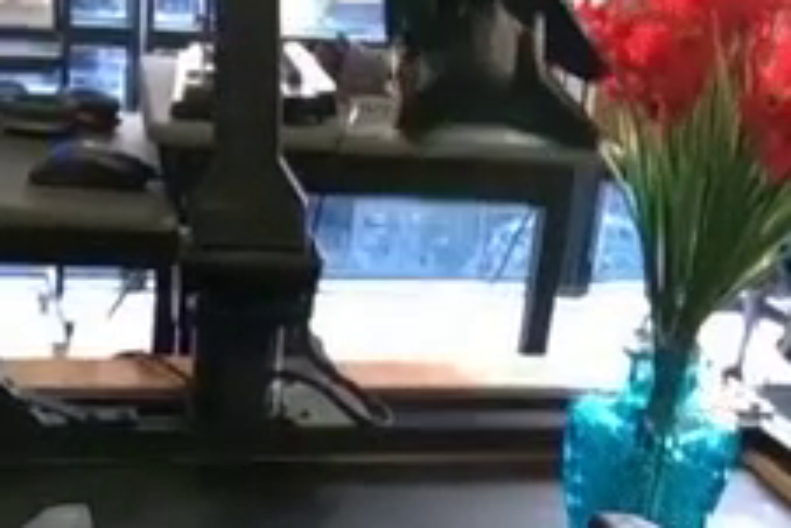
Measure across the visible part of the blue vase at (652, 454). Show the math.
Real size ≈ 8.8 cm
Edges: (565, 454), (736, 454)
Size in pixels = 736 - 565 = 171 px
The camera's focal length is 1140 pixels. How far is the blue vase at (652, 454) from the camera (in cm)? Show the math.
Distance from the camera = focal length × real size / size in pixels = 1140 × 8.8 / 171 = 58.7 cm
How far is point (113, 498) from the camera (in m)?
0.669
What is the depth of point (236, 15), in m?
0.656
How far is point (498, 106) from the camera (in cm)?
50.6
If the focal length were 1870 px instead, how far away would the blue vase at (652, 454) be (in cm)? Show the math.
Distance from the camera = focal length × real size / size in pixels = 1870 × 8.8 / 171 = 96.2 cm
